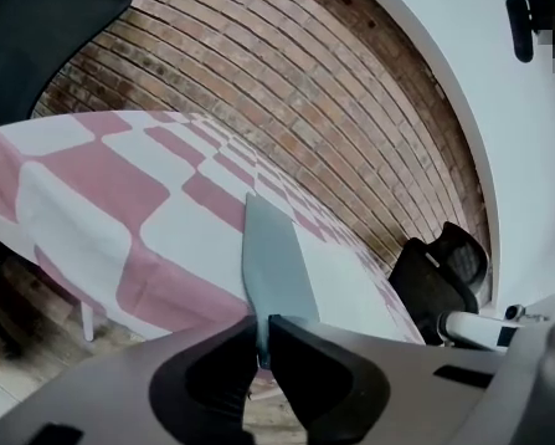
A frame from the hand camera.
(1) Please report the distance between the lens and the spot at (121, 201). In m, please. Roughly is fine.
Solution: Close to 0.10m.
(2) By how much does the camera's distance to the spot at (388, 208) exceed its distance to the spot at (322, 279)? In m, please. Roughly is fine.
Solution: Just about 0.58m.
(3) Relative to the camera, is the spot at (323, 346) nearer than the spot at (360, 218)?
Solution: Yes
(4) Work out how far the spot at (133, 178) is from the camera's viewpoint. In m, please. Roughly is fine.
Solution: The spot at (133, 178) sits about 0.12m away.
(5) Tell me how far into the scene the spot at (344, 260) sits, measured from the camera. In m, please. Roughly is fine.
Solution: I'd say 0.34m.
